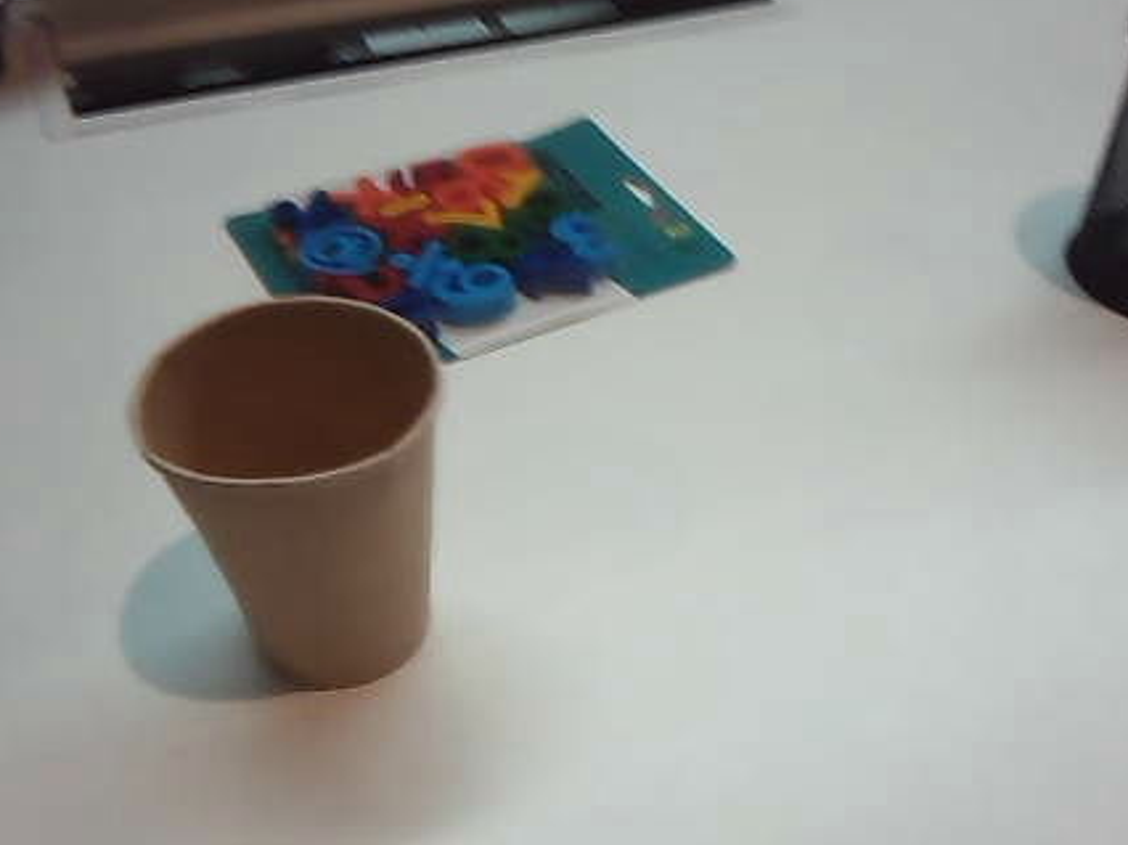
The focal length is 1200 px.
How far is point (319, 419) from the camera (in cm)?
34.7
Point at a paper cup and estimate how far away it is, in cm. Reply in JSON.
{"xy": [303, 517], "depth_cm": 28.8}
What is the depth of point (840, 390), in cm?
44.9
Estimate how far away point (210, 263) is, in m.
0.492
